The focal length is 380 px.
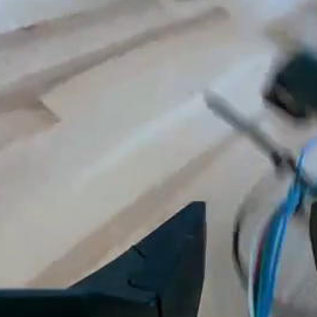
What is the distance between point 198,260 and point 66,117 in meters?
0.199

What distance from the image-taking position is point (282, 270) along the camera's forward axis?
240mm

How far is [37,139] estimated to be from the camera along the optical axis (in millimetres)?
251

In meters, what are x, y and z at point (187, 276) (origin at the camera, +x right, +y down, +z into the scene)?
(0.006, 0.025, 0.079)

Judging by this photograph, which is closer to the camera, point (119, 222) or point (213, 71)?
point (119, 222)

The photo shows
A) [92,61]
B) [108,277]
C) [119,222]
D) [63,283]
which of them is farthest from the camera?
[92,61]

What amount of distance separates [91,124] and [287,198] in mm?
152

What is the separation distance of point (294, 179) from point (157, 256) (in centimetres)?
24.3

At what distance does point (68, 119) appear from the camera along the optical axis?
0.266m

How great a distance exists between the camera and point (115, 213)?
234 millimetres

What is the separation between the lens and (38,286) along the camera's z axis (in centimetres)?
20.0

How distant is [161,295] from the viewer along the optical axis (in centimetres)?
6.2

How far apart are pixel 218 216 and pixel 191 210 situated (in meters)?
0.158

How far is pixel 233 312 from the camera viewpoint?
0.706ft

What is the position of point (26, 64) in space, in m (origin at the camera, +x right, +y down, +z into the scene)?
(-0.093, -0.067, 0.285)

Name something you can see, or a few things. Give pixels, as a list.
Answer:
- blue strand [273, 247]

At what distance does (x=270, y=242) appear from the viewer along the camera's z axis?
0.820 feet

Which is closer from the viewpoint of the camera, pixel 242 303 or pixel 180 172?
pixel 242 303
